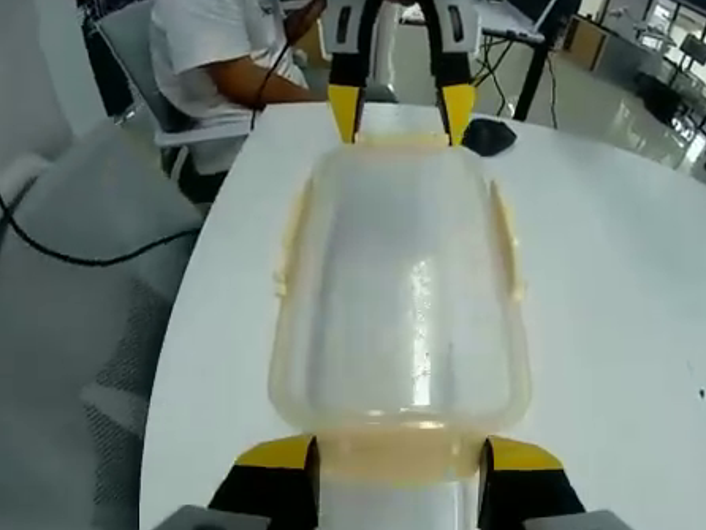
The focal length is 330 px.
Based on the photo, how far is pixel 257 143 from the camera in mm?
448

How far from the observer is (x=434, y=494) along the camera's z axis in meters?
0.20

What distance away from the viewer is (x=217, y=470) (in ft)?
0.69

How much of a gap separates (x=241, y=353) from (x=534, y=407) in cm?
25.3

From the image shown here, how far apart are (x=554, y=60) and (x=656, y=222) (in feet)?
14.12

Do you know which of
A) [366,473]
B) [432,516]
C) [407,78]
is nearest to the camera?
[366,473]

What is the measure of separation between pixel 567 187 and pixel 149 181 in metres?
0.54

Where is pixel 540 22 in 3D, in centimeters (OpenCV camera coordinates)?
(32.0, -44.9, 41.4)

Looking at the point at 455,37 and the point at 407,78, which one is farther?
the point at 407,78

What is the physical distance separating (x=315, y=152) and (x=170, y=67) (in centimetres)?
49.9

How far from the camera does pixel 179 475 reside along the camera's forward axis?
0.667 feet

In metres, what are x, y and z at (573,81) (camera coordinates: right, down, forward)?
(2.395, -2.126, 2.724)

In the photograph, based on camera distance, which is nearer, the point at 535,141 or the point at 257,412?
the point at 257,412

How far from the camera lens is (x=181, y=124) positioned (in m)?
0.67

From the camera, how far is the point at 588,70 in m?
3.18

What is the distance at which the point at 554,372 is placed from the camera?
0.817 feet

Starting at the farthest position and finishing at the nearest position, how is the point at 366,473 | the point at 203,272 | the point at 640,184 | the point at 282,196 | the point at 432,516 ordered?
the point at 640,184
the point at 282,196
the point at 203,272
the point at 432,516
the point at 366,473

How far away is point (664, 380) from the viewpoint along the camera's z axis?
0.744ft

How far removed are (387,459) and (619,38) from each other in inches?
208.33

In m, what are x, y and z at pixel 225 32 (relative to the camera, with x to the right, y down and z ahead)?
(-0.284, -0.485, 0.540)

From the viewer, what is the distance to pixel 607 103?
250.2cm

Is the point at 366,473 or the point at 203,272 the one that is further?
the point at 203,272

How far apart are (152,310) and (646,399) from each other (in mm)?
516
